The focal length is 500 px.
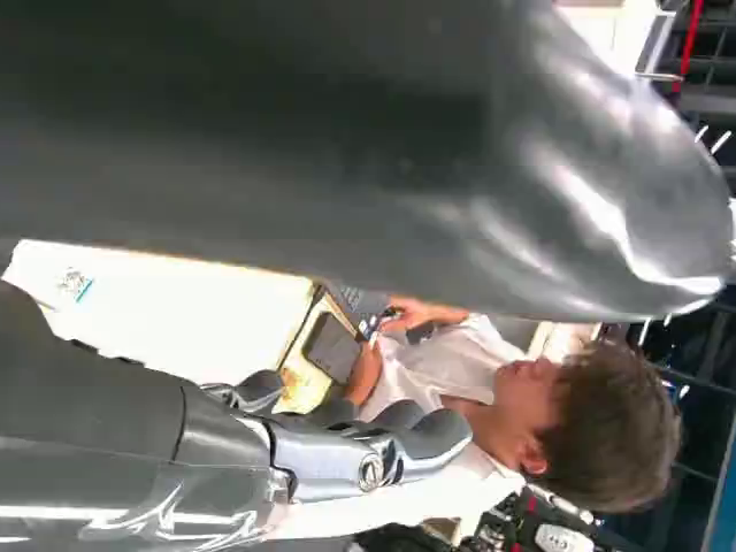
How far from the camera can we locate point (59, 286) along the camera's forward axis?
1.174ft

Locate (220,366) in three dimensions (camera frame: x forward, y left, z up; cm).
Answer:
(56.7, 17.2, -10.5)

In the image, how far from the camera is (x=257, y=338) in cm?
61.4

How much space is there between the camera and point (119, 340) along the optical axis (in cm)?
43.1

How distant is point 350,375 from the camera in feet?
2.780

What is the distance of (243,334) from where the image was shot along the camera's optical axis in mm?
587

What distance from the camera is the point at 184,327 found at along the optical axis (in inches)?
19.49

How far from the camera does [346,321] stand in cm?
77.2

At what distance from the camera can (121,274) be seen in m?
0.413

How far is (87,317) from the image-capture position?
39.8 cm
